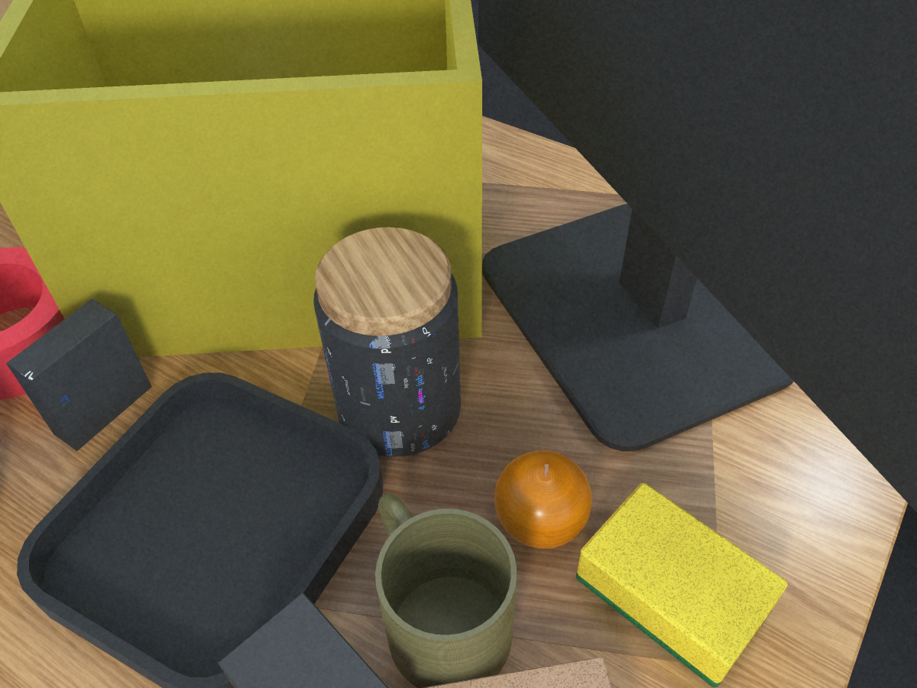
depth of the mug at <445, 593> 19.7 inches
Camera distance of the spot at <320, 638>? 16.6 inches
Camera distance of the spot at <269, 380>? 24.3 inches
